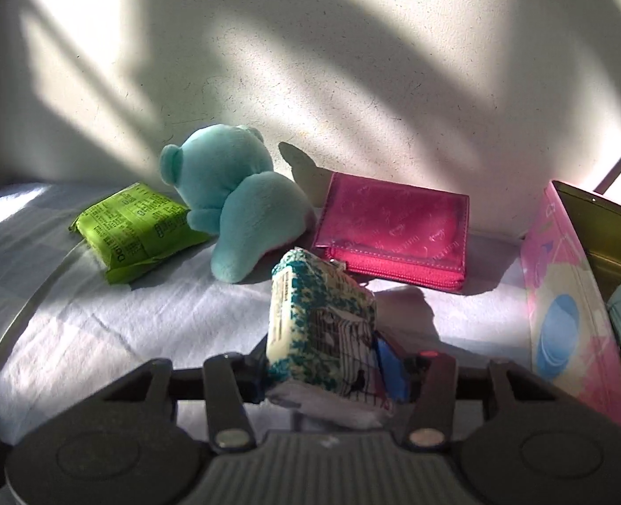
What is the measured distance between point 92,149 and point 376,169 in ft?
1.048

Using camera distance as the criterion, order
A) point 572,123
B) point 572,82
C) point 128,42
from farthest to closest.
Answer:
point 128,42, point 572,123, point 572,82

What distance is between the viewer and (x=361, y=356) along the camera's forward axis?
119 millimetres

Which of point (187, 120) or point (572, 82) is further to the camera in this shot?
point (187, 120)

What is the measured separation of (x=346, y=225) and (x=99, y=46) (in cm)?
30.2

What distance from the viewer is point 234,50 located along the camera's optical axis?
0.723ft

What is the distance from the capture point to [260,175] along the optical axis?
0.208 meters

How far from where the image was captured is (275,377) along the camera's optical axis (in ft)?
0.330

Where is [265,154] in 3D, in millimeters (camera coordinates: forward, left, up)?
(223, 32, 69)

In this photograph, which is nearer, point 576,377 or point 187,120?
point 576,377

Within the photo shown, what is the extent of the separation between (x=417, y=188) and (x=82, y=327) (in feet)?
0.795

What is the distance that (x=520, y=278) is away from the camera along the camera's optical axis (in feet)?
0.704

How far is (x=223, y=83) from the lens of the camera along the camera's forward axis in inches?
9.50

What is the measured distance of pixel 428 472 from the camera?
44 mm

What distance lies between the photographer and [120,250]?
0.653ft

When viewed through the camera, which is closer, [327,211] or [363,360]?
[363,360]

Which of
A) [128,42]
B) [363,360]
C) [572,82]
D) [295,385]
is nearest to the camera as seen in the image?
[295,385]

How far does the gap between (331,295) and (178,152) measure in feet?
0.503

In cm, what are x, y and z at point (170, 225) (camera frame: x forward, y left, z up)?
(22.7, 10.3, 2.0)

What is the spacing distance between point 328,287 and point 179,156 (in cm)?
14.7

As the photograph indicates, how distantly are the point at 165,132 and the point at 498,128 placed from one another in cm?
29.4

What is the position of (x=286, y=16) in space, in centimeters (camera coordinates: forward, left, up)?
(19.7, 2.0, 17.4)

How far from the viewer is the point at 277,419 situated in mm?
133
